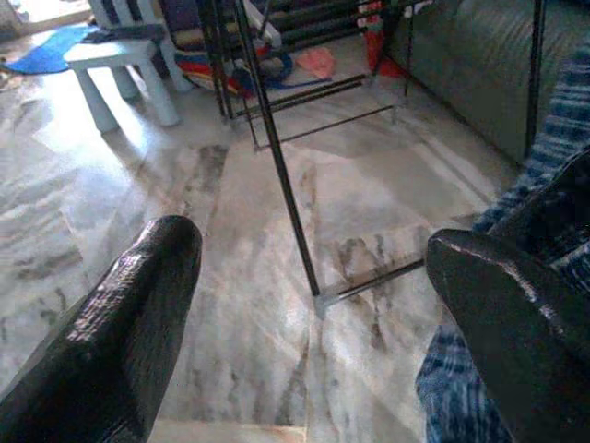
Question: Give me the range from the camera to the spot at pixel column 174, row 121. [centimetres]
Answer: ~126.1 cm

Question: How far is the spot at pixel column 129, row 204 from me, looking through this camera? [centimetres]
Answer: ~106.0 cm

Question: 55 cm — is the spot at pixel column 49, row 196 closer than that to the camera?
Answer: Nope

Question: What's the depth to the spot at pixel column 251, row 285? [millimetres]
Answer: ~875 mm

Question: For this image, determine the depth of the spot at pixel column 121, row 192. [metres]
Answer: ~1.093 m

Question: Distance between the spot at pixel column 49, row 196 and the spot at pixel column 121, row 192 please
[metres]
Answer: ~0.225 m

